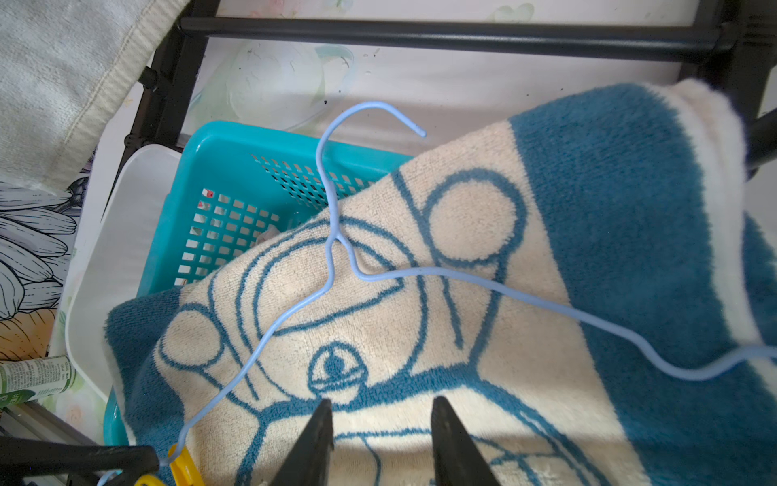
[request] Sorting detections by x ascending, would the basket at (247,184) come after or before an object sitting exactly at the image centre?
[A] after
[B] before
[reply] B
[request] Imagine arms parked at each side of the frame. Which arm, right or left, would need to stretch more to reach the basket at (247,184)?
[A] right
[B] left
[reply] A
